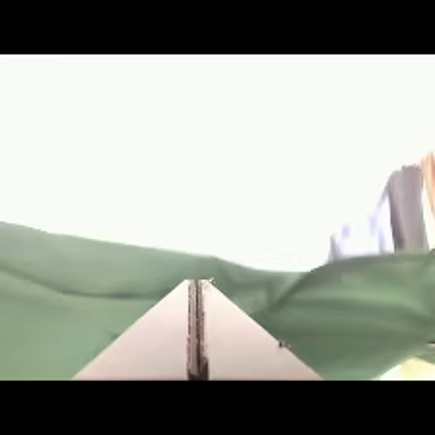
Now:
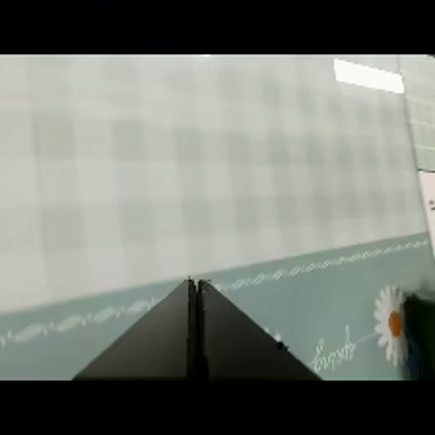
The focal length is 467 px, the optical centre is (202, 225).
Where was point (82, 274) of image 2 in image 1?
out of view
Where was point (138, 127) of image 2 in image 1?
out of view
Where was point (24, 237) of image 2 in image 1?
out of view
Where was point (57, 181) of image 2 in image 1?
out of view
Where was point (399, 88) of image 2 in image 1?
out of view
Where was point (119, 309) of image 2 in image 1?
out of view
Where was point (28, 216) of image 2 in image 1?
out of view
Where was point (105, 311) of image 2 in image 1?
out of view
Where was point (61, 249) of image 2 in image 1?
out of view
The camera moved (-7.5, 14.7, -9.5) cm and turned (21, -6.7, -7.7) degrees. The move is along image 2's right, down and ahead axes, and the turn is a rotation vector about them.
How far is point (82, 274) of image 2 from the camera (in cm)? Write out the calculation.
In image 1: out of view, so can't triangulate
Depth ~ 40.8 cm
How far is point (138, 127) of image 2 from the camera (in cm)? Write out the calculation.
In image 1: out of view, so can't triangulate
Depth ~ 46.3 cm
